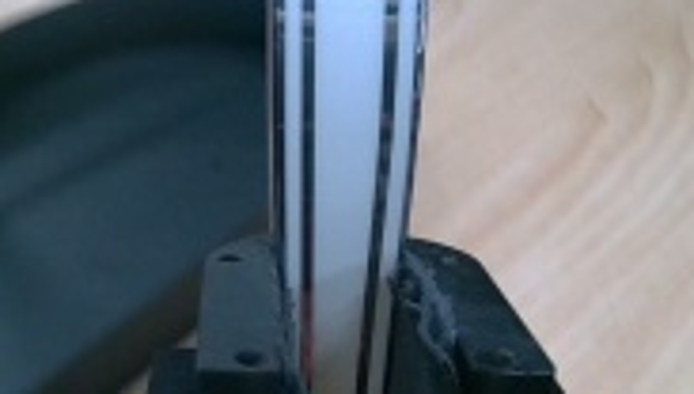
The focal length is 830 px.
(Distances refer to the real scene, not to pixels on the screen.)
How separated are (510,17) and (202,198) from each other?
22.2 centimetres

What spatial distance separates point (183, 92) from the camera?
35.5 centimetres

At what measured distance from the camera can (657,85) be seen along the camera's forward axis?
0.40m

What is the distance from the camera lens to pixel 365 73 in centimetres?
9.3

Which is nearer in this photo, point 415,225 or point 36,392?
point 36,392

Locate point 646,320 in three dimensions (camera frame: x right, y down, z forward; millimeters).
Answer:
(95, 40, 272)

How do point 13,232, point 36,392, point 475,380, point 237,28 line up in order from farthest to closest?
point 237,28, point 13,232, point 36,392, point 475,380

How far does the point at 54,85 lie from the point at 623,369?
0.823 ft

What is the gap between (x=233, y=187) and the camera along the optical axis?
30.6cm

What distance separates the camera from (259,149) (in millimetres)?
327

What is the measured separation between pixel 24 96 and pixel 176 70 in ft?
0.22

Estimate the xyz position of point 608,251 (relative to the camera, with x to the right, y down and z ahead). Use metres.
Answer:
(0.090, 0.020, 0.299)

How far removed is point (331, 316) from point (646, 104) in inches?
12.62

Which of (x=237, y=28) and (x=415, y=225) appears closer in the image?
(x=415, y=225)

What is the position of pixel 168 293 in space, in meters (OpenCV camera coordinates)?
(-0.049, 0.026, 0.222)

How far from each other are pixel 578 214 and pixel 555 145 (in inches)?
1.79

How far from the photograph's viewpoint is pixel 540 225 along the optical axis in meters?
0.31

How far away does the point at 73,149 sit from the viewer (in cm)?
31.6

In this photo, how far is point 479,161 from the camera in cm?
33.7

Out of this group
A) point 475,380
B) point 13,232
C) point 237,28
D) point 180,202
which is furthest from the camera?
point 237,28

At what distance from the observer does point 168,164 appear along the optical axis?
1.030 ft

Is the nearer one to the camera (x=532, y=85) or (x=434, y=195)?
(x=434, y=195)

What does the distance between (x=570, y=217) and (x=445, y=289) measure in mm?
231
